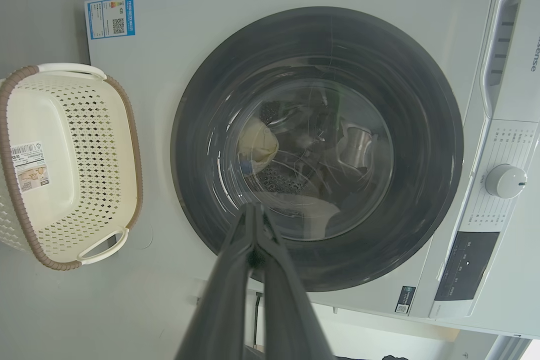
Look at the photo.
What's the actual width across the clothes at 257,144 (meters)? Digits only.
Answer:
0.091
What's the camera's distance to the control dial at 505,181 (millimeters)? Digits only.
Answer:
355
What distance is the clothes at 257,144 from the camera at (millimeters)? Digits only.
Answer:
515
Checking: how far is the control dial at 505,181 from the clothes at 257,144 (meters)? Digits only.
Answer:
0.412
